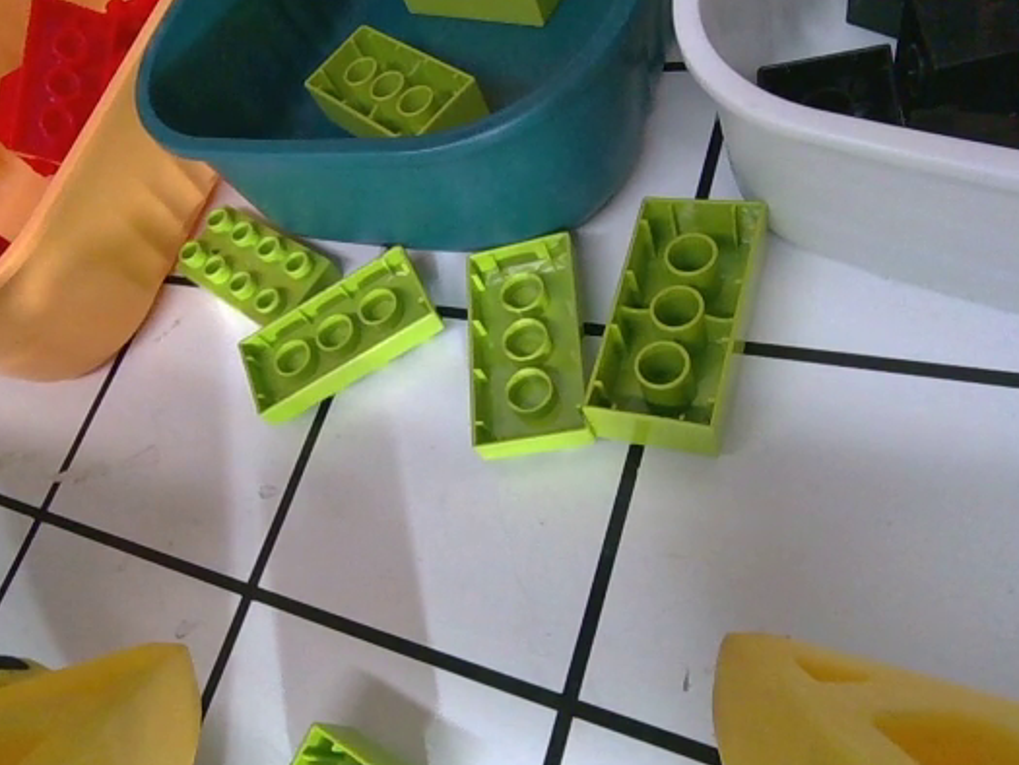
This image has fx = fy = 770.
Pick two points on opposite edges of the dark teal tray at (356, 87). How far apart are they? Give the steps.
Physical span ≈ 15.7 cm
Edges: (138, 87), (651, 87)
Apparent span = 651 − 138 = 513 px
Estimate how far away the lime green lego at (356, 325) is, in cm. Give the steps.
Physical span ≈ 6.3 cm
Edges: (252, 388), (422, 286)
Apparent span = √((422 − 252)² + (388 − 286)²) = 198 px
Distance from the camera = focal length × physical span ÷ apparent span = 770 × 6.3 ÷ 198 = 24.5 cm
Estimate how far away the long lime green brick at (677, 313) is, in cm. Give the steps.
Physical span ≈ 6.6 cm
Edges: (648, 443), (703, 201)
Apparent span = √((703 − 648)² + (443 − 201)²) = 248 px
Distance from the camera = focal length × physical span ÷ apparent span = 770 × 6.6 ÷ 248 = 20.5 cm
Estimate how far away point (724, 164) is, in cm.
22.8
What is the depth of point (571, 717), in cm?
18.1
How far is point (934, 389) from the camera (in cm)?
18.1
